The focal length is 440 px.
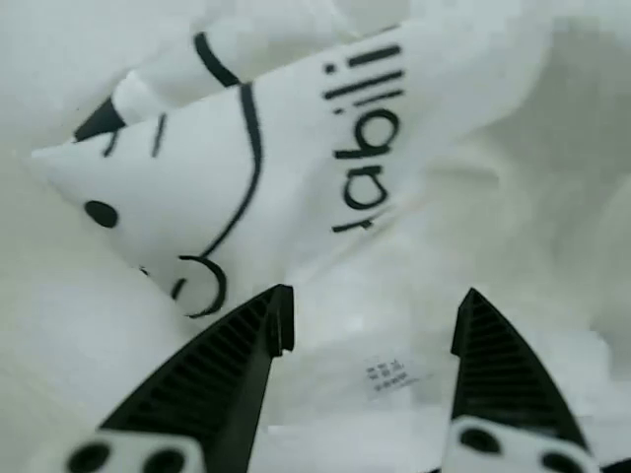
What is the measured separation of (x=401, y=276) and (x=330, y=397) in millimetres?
74

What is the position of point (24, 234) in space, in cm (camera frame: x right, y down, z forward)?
(-11.1, -0.2, 17.1)

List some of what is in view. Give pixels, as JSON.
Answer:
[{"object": "white shirt", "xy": [297, 168]}]

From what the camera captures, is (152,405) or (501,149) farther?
(501,149)

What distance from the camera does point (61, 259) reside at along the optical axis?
17.6cm

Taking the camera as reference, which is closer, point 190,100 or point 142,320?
point 190,100

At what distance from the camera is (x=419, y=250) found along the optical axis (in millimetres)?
180

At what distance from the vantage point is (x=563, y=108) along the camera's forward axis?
0.155 m

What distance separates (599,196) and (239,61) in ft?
0.466

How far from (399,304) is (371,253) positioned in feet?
0.094

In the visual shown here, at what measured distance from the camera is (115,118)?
148 millimetres

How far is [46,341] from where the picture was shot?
19.4cm

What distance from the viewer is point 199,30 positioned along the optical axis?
14.2cm

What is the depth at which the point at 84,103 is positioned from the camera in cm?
15.1

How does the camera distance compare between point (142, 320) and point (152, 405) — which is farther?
point (142, 320)

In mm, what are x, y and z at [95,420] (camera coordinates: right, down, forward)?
(-107, 88, 217)

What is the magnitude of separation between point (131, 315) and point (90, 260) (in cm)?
2.9

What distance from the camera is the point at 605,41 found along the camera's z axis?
0.146 m
